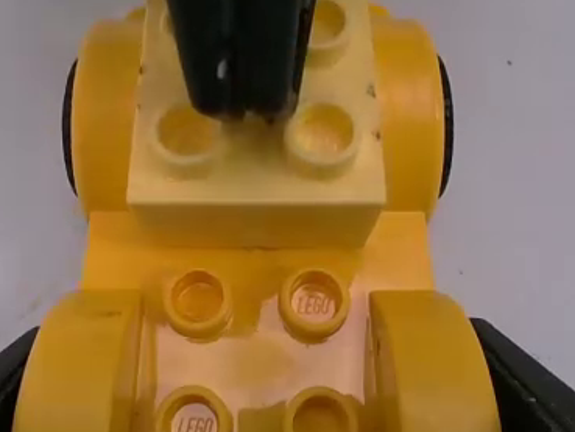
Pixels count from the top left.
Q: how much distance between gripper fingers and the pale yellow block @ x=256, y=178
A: approx. 36 mm
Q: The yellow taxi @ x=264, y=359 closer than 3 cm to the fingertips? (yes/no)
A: yes
